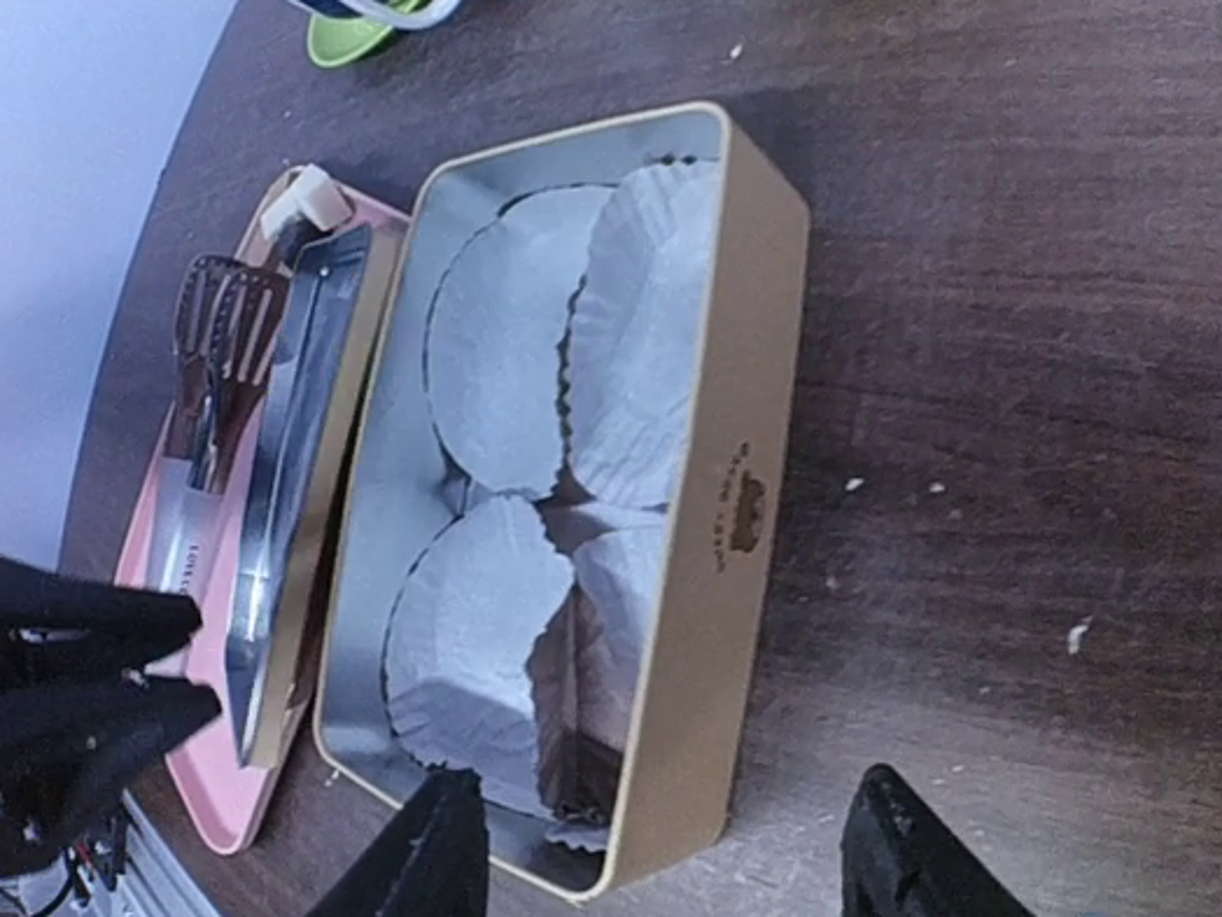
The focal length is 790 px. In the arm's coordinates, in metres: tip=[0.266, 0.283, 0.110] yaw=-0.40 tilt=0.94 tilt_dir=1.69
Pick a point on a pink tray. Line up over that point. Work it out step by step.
Pink tray: pixel (225, 796)
Going straight down, the gripper lands at: (896, 738)
Offset right in the picture ~ -0.317 m
Offset up in the picture ~ -0.055 m
Picture right, in the arm's axes = (cos(yaw), sin(yaw)) = (cos(-0.40), sin(-0.40)) = (0.921, -0.389)
Picture up, in the arm's axes = (-sin(yaw), cos(yaw)) = (0.389, 0.921)
Move = offset right * picture right + offset up * picture up = -0.317 * (0.921, -0.389) + (-0.055) * (0.389, 0.921) = (-0.313, 0.073) m
Goal = tip + move = (0.266, 0.283) + (-0.313, 0.073) = (-0.047, 0.356) m
Distance to move = sqrt((-0.313)**2 + 0.073**2) = 0.321 m
Already lined up (within 0.02 m)? 0.321 >= 0.02, so no
